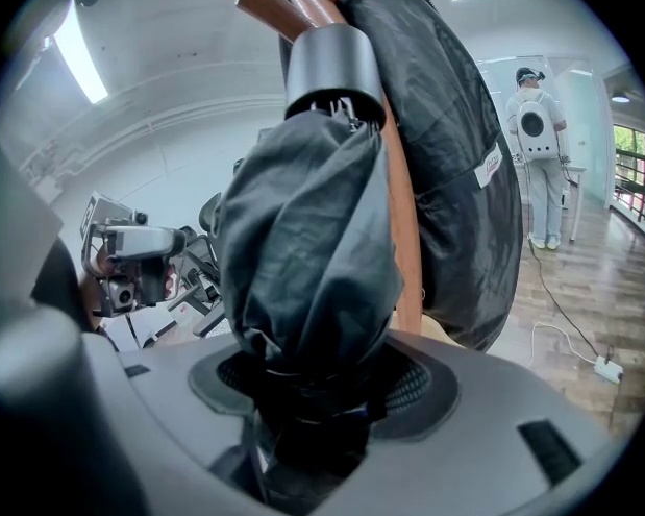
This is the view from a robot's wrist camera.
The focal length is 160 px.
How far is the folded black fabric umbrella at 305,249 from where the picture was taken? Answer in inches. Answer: Looks like 2.4 inches.
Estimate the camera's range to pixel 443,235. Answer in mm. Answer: About 110 millimetres from the camera.
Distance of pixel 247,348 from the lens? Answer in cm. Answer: The depth is 6.8 centimetres.
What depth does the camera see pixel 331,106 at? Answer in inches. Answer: 2.7 inches or so.
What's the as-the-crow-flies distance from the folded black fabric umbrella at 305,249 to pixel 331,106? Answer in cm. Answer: Close to 8.3 centimetres.
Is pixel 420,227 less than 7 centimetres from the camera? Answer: no
